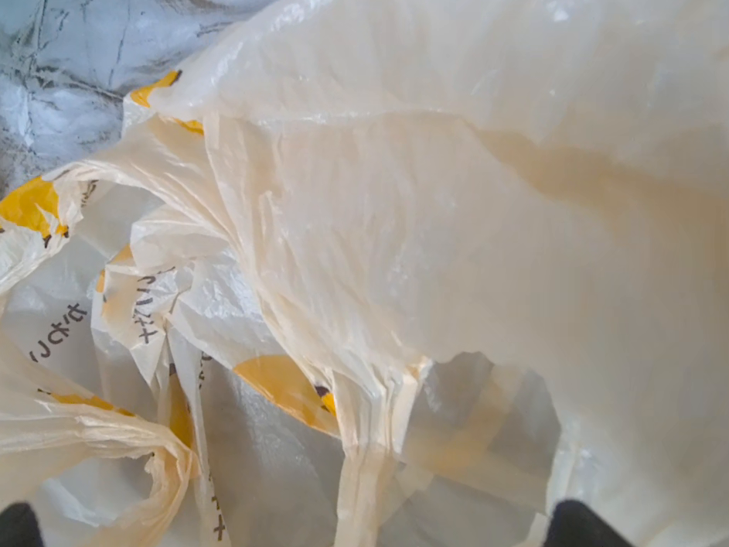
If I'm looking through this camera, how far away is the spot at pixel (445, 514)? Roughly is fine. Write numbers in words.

Two hundred thirty-nine millimetres

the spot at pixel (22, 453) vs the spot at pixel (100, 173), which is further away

The spot at pixel (22, 453)

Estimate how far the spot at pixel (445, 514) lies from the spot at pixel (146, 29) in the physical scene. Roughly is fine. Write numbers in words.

Two hundred sixty-eight millimetres

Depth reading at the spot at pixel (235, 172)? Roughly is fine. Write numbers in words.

One hundred forty-nine millimetres

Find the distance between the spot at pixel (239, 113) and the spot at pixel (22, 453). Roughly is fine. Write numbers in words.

One hundred ninety-seven millimetres

